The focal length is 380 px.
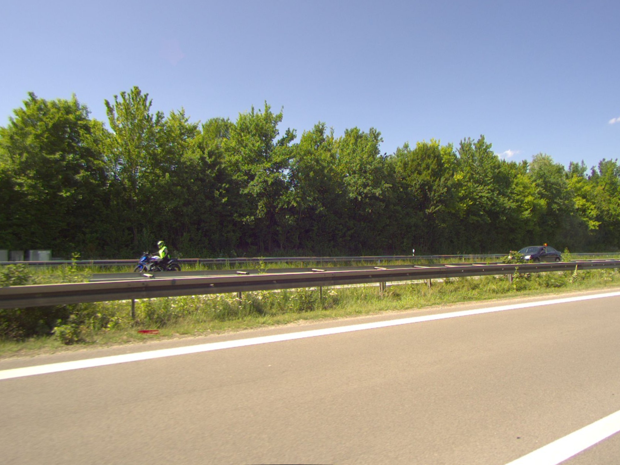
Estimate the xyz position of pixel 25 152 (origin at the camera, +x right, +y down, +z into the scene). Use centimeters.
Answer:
(-1713, -460, 2224)

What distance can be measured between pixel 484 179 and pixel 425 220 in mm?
11004

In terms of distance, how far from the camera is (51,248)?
78.9ft

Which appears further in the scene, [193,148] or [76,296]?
[193,148]

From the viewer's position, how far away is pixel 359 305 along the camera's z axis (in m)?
8.35

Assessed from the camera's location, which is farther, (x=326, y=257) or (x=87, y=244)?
(x=326, y=257)

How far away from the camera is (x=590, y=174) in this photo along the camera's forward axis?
230 feet

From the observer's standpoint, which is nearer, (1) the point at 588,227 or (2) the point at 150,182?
(2) the point at 150,182

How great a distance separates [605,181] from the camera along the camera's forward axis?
67.6 meters

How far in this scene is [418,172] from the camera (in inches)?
1673

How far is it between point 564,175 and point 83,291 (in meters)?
77.1

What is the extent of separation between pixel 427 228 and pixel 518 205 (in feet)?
60.5

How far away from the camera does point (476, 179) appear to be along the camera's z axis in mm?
48945

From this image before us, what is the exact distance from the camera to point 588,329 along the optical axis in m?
6.67

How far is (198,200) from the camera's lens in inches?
1138

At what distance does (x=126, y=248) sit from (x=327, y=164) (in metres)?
17.6

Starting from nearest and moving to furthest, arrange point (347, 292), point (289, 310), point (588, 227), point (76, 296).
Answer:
point (76, 296)
point (289, 310)
point (347, 292)
point (588, 227)

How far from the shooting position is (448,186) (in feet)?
138

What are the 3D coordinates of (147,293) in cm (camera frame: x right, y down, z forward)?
(-272, 98, 626)

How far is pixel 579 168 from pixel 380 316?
75339 millimetres

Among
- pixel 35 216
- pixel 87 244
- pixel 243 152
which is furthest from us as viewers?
pixel 243 152

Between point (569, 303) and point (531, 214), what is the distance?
164 feet

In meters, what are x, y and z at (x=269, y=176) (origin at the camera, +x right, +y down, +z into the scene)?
(-3.16, -4.13, 29.42)
